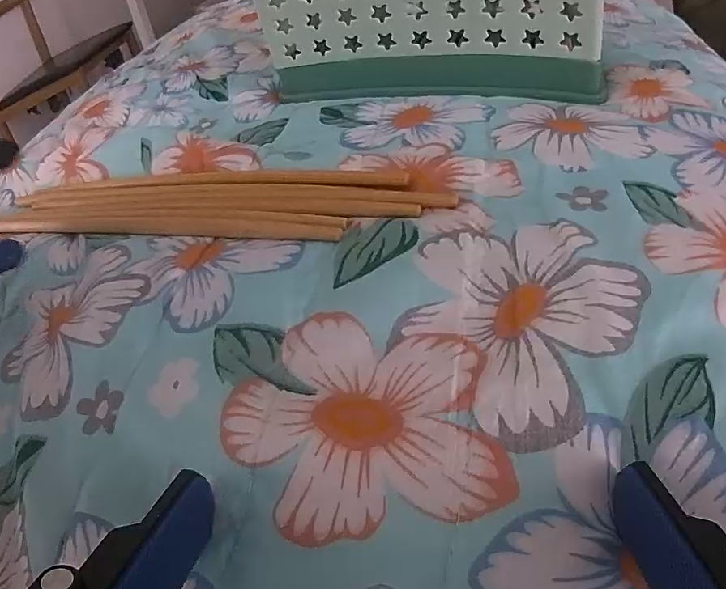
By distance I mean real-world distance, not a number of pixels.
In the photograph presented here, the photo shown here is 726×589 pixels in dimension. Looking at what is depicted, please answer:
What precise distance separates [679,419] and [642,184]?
0.096 meters

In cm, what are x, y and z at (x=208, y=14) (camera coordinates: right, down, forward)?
(-15.7, -27.5, 41.9)

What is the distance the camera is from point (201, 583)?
3.68 inches

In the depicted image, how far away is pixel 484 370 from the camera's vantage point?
0.120m

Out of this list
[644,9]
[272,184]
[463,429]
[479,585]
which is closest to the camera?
[479,585]

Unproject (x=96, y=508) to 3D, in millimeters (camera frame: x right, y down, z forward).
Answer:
(-72, 54, 109)

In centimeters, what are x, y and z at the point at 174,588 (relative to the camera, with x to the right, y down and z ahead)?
(-3.9, 5.7, 8.2)

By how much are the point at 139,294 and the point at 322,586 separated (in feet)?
0.385

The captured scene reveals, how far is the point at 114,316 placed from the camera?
0.158 metres

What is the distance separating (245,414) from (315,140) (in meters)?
0.137

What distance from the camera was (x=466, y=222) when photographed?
0.158 metres

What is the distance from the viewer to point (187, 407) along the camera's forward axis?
4.97 inches

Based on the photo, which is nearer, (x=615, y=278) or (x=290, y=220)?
(x=615, y=278)

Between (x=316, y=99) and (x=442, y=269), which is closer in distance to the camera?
(x=442, y=269)

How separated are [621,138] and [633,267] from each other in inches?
3.02

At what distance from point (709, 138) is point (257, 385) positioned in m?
0.200

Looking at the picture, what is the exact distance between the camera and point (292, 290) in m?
0.151

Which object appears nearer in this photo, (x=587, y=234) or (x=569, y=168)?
(x=587, y=234)

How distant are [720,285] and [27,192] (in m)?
0.349

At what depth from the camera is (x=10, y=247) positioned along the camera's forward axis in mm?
194

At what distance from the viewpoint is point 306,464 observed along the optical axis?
110 mm

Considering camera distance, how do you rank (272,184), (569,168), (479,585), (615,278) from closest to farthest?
(479,585) < (615,278) < (569,168) < (272,184)

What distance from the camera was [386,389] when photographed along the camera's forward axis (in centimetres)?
12.1
